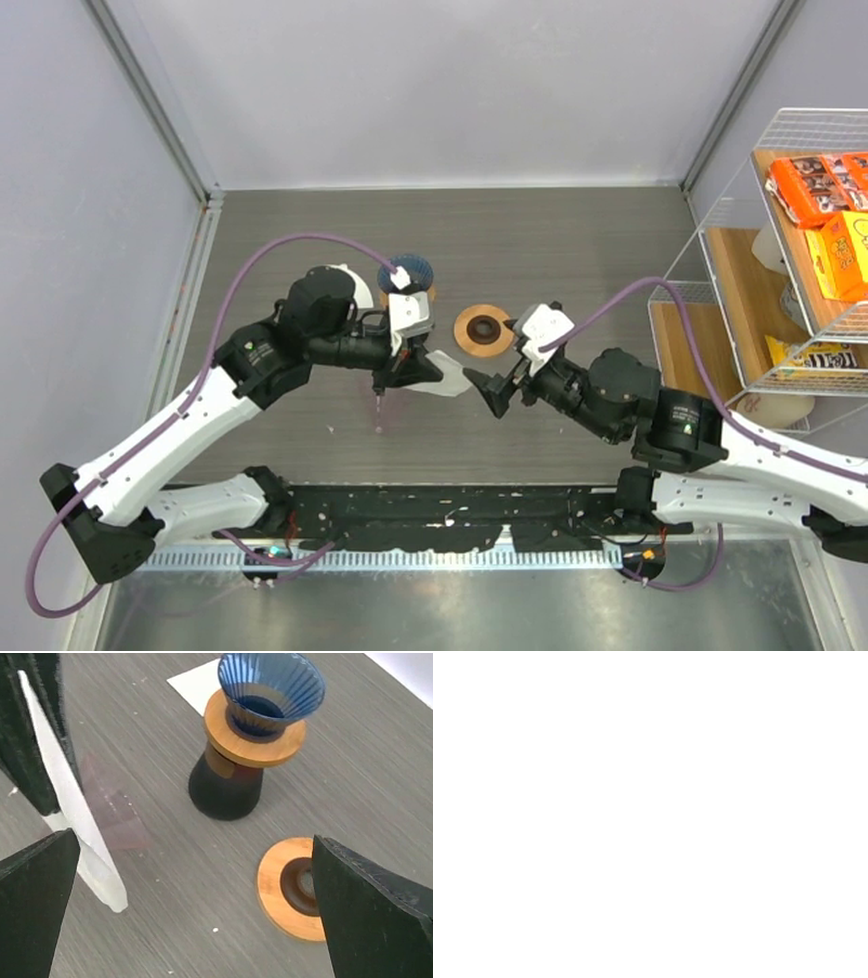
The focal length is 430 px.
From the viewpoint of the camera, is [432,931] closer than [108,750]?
Yes

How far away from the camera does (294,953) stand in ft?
1.472

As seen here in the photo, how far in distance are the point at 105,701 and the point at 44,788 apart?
43.5cm

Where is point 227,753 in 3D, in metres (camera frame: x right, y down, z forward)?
(0.010, -0.057, 0.386)

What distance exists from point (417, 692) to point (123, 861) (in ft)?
1.812

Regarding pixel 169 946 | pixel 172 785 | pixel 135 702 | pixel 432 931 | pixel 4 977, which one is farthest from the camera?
pixel 135 702

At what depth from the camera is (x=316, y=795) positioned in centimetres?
55.6

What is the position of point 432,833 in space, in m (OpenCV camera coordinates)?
(0.279, 0.023, 0.559)

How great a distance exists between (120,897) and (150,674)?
479 mm

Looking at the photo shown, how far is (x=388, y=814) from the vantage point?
0.561 metres

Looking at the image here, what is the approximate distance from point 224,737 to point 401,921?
31.8 cm

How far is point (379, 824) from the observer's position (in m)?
0.550

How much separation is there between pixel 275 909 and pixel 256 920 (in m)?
0.024

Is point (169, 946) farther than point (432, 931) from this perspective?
Yes

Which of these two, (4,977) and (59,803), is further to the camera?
(59,803)

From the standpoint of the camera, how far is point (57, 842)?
13.1 centimetres

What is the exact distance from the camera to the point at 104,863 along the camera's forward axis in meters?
0.170

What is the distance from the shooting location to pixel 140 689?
1.943 feet

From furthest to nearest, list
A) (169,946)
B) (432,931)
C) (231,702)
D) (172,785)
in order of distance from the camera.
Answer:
(172,785) > (169,946) > (231,702) > (432,931)

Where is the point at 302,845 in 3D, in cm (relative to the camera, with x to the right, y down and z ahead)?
(10.0, 3.4, 50.1)

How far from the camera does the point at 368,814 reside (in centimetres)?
55.5

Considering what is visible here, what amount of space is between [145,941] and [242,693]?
26.3cm

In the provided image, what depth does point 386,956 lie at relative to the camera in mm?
94
